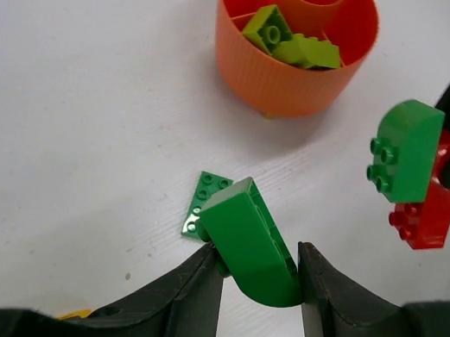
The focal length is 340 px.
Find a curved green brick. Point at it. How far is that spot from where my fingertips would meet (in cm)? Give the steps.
Where the fingertips would meet: pixel (259, 248), depth ~ 14.9 cm
Curved green brick: pixel (403, 148), depth ~ 16.5 cm
Forward = object depth - fingertip depth = 16.5 - 14.9 = 1.6 cm
Right of the fingertips ~ 7.0 cm
Down from the fingertips ~ -4.7 cm
Distance = sqrt(forward**2 + right**2 + down**2) = sqrt(1.6**2 + 7.0**2 + (-4.7)**2) = 8.6 cm
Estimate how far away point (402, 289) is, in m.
0.344
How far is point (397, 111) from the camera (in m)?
0.176
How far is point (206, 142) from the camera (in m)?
0.340
